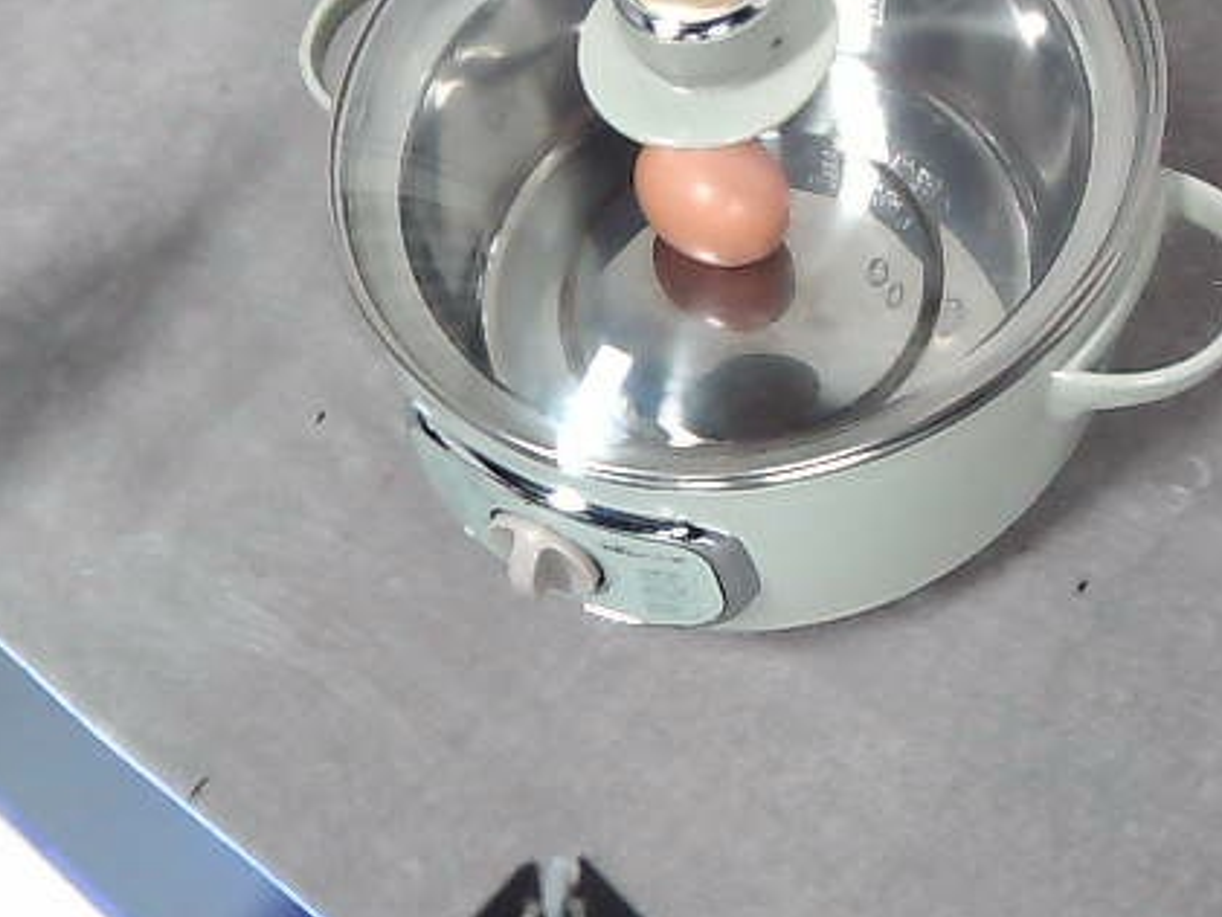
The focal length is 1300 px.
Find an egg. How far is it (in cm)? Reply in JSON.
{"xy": [715, 204], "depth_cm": 42.1}
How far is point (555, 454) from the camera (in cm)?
36.1
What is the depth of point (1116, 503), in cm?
46.4
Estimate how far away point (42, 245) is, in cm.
59.5
